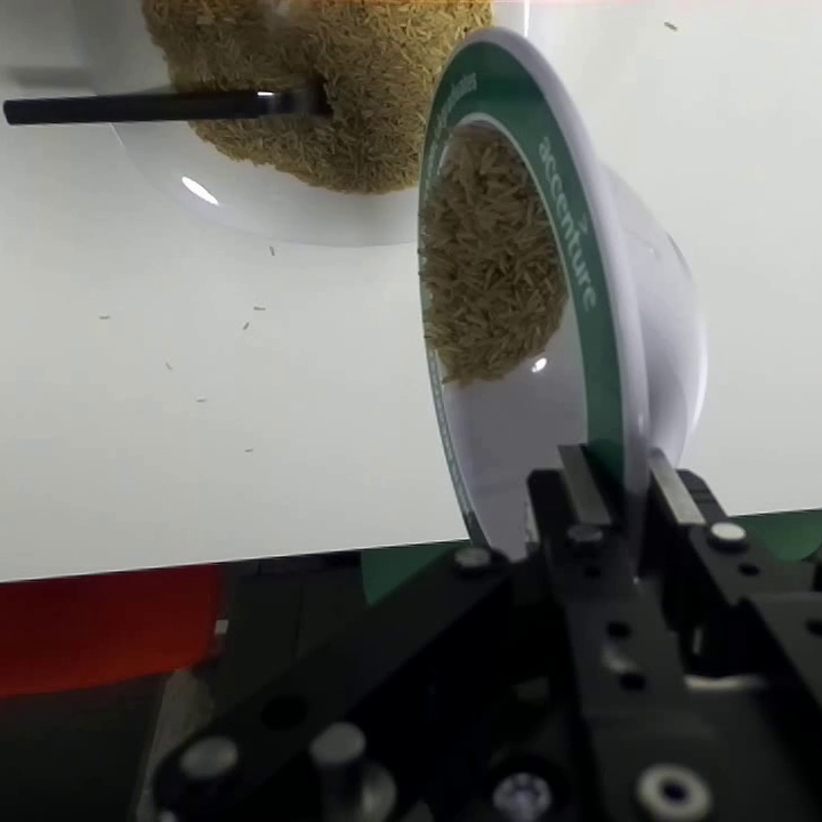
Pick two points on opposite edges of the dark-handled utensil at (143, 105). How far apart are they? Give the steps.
Physical size: about 14.9 cm
Endpoints: (3, 110), (325, 99)
Apparent size = sqrt((325 - 3)^2 + (110 - 99)^2) = 322 px
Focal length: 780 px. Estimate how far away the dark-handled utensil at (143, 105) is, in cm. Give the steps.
Distance from the camera = focal length * physical size / apparent size = 780 * 14.9 / 322 = 36.1 cm
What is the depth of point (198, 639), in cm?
86.7
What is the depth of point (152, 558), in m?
0.76
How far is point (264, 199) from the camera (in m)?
0.43
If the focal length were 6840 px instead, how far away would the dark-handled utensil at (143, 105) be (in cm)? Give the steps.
Distance from the camera = focal length * physical size / apparent size = 6840 * 14.9 / 322 = 316.5 cm
